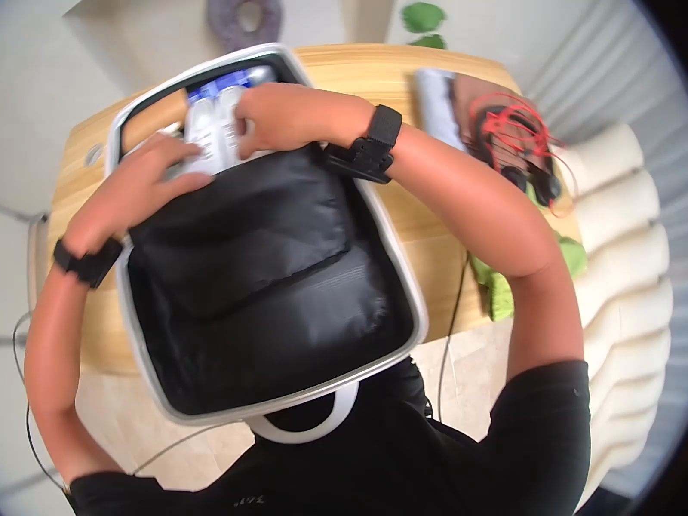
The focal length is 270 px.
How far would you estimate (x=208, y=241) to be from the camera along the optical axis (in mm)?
289

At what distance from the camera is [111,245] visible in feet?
0.665

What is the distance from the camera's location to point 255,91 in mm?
203

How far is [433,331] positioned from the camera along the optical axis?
0.346 meters

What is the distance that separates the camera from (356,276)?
33.7 cm

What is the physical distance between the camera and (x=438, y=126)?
37.6 centimetres

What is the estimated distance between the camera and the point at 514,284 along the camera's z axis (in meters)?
0.230

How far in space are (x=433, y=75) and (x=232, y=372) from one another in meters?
0.591

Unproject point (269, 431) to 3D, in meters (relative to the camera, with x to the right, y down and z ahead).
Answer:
(-0.081, 0.209, 0.256)

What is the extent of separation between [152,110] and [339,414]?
1.682ft

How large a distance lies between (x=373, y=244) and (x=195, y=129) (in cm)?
30.6

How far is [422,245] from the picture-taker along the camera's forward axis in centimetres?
36.3

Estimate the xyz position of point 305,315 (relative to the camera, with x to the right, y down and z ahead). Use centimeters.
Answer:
(-4.9, 7.5, 33.3)

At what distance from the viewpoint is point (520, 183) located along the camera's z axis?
0.308 metres

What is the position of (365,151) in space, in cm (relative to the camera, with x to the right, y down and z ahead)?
(1.9, -8.3, 19.7)

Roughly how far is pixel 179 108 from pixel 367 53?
38.8 cm
